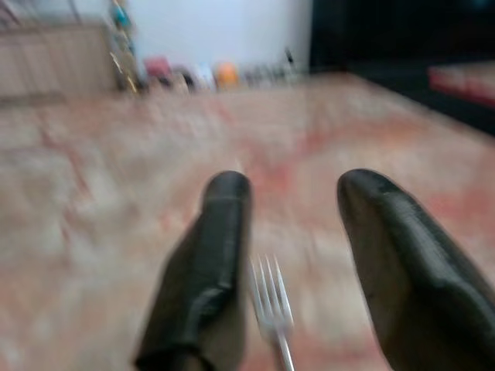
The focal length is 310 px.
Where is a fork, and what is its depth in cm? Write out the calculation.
Position in the image: (270, 305)
Edge pixels: (256, 319), (290, 311)
Span in the image = √((290 - 256)² + (319 - 311)²) = 35 px
Real span ≈ 2.6 cm
Depth = focal length × real span / span in the image = 310 × 2.6 / 35 = 23.0 cm
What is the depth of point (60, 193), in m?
0.390
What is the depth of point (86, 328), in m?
0.217
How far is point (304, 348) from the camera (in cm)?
19.6
